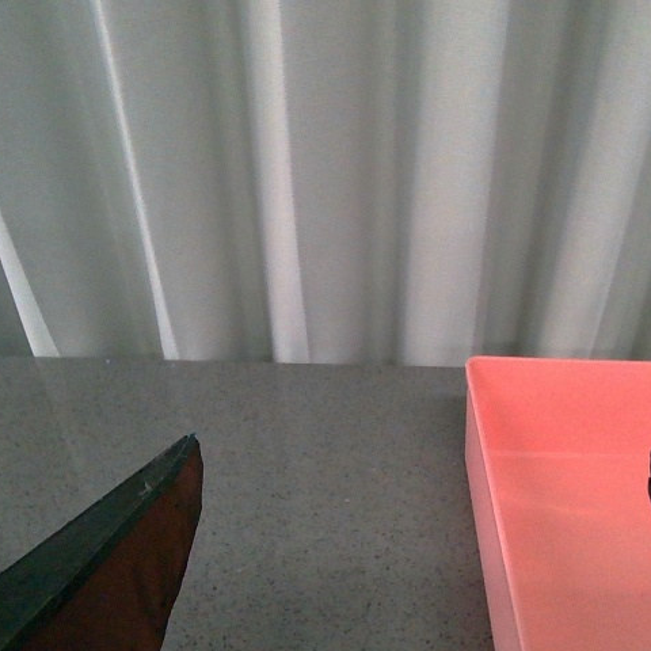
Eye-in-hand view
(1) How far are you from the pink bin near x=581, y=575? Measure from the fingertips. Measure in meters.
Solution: 0.370
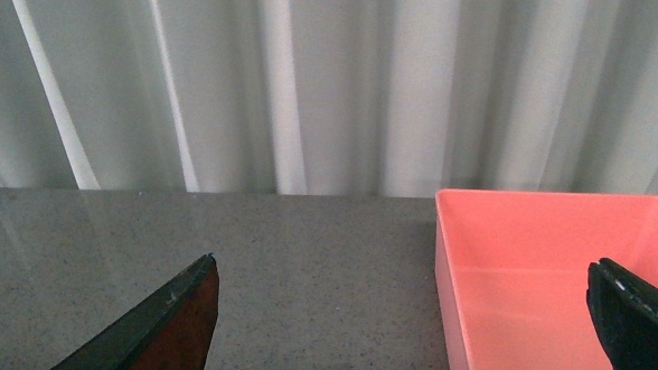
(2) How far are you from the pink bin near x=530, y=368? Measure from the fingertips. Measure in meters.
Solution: 0.370
